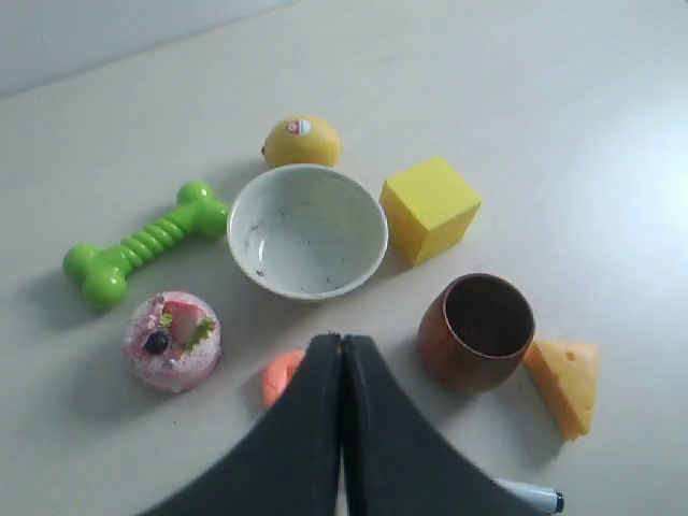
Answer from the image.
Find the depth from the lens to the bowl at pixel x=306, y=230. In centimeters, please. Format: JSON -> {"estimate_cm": 47.4}
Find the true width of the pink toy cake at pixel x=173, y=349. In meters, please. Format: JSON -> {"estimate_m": 0.066}
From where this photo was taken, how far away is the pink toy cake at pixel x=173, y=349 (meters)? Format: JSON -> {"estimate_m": 0.368}
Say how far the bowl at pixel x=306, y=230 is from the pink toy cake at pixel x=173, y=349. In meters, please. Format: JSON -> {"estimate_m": 0.159}
